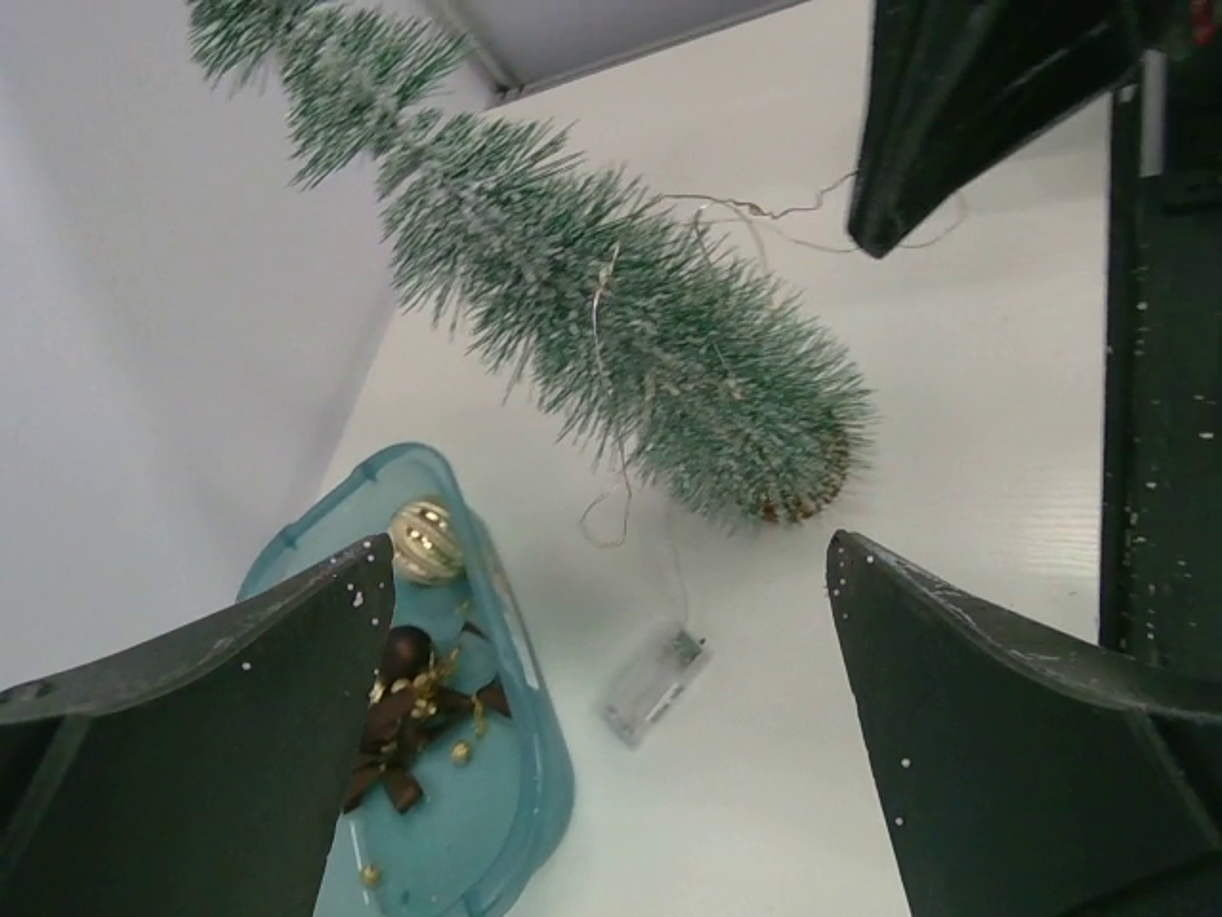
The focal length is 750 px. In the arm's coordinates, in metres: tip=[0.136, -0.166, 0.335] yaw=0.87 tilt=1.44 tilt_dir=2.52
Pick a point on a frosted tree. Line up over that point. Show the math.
Frosted tree: pixel (673, 354)
Where the gripper would land: (928, 767)
Offset right in the image ≈ -0.043 m
Offset up in the image ≈ 0.156 m
Image right, in the arm's axes = (cos(yaw), sin(yaw)) = (cos(0.87), sin(0.87)) = (0.645, 0.764)
Image up, in the arm's axes = (-sin(yaw), cos(yaw)) = (-0.764, 0.645)
Move = offset right × image right + offset up × image up = -0.043 × (0.645, 0.764) + 0.156 × (-0.764, 0.645) = (-0.147, 0.068) m
Goal = tip + move = (0.136, -0.166) + (-0.147, 0.068) = (-0.011, -0.098) m
Distance to move = √((-0.147)² + 0.068²) = 0.162 m
Already lined up (within 0.02 m)? 0.162 ≥ 0.02, so no
